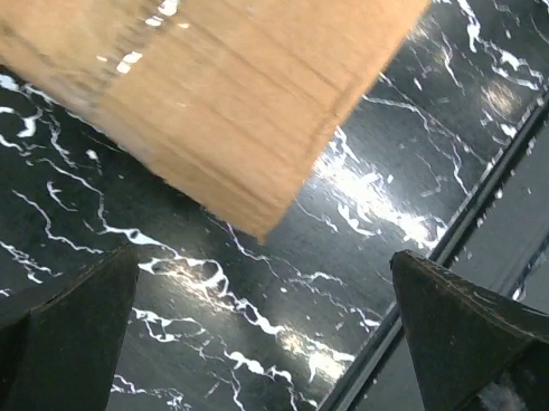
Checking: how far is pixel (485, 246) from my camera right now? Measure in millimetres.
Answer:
The camera is 358 mm from pixel (485, 246).
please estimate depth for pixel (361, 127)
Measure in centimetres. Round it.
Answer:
Looks like 34 cm.
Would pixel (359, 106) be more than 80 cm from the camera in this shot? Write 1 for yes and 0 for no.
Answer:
0
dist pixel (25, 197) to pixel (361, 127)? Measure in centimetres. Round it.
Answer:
Best guess: 26 cm.
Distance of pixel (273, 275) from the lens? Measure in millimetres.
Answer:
340 mm, roughly.
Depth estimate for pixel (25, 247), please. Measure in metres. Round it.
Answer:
That's 0.32 m.
